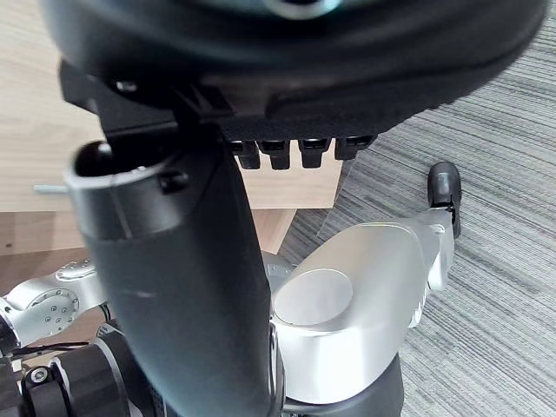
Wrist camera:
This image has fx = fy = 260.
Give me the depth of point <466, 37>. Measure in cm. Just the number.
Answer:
4.7
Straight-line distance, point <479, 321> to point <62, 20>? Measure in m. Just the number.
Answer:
0.806
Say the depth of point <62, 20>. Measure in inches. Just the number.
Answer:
1.5
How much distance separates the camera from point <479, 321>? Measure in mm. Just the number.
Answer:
608
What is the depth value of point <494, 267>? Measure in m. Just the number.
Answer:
0.588
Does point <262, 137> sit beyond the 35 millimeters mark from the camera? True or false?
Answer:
True.
